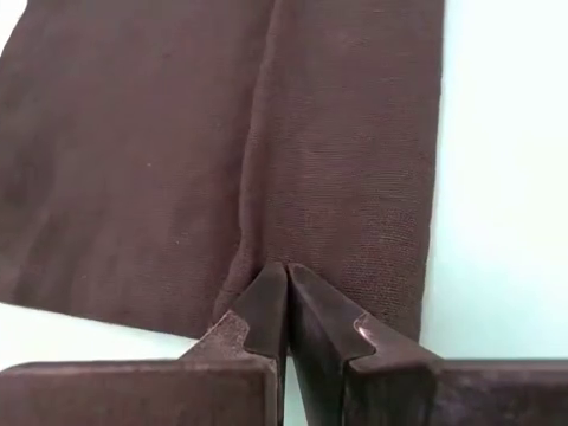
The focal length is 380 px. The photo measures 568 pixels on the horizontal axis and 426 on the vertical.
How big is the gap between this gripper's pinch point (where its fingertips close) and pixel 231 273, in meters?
0.02

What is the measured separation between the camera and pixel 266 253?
12.0cm

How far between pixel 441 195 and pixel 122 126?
0.386 ft

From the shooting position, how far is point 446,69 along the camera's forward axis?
5.50 inches

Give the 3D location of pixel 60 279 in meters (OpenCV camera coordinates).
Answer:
(-0.078, 0.023, 0.127)

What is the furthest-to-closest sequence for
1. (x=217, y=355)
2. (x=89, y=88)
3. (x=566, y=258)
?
1. (x=89, y=88)
2. (x=566, y=258)
3. (x=217, y=355)

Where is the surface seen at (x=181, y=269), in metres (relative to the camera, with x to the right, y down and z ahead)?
(-0.033, 0.018, 0.122)

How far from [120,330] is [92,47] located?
0.387 ft

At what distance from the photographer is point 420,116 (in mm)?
132

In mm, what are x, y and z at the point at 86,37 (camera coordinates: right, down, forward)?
(-85, -76, 158)

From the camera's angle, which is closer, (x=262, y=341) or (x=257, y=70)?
(x=262, y=341)

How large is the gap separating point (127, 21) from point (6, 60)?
0.194 feet

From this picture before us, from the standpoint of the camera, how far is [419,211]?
0.12 m

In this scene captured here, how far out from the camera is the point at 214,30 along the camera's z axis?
152 millimetres

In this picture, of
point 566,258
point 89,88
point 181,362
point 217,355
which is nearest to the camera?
point 181,362

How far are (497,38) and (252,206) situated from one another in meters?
0.10

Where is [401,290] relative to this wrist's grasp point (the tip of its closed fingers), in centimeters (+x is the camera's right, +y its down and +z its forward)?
(3.3, 0.2, 0.3)

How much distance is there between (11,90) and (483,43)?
18.9 centimetres

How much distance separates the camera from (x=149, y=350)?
120mm

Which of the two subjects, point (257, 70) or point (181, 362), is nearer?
point (181, 362)

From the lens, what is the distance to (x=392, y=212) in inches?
4.75

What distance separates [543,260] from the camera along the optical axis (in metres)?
0.12

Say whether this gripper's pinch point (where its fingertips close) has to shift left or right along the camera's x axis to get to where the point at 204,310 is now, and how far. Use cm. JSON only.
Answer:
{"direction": "left", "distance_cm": 2.5}

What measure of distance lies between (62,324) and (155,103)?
3.48 inches

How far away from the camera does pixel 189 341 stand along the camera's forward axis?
0.392ft

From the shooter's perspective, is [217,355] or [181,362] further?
[217,355]

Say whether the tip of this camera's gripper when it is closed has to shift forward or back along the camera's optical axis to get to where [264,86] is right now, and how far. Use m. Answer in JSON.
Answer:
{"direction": "forward", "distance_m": 0.028}
